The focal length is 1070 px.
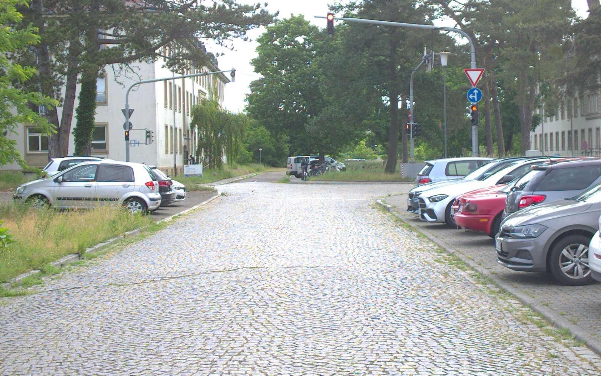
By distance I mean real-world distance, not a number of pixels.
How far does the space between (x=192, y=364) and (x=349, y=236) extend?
1274 cm

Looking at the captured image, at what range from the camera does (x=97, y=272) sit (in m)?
15.0

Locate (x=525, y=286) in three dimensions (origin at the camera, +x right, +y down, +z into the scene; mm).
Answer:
(2691, 1210, 12727)

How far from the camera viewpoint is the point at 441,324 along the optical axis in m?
9.88

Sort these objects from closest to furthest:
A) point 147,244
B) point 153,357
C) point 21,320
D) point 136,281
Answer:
point 153,357 < point 21,320 < point 136,281 < point 147,244

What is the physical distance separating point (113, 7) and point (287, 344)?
1570 inches

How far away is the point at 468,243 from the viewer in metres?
19.0

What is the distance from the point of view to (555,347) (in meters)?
8.99

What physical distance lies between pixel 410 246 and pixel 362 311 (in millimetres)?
8137

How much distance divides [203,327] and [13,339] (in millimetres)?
1650

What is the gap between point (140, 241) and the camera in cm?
2077

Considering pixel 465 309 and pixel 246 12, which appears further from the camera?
pixel 246 12

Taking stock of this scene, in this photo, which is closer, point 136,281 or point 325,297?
point 325,297

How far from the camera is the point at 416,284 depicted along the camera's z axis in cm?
1295

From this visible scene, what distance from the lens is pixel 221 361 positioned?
803 cm

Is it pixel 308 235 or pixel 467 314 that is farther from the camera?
pixel 308 235

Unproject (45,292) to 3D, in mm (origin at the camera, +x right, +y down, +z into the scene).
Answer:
(-3047, 1289, 12901)

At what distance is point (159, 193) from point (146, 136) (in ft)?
163

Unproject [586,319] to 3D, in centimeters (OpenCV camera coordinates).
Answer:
(278, 129, 1035)

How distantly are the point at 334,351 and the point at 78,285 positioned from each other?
6.00m

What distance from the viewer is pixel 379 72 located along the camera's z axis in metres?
72.9

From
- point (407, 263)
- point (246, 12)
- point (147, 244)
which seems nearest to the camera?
point (407, 263)

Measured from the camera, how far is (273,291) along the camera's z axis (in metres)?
11.9
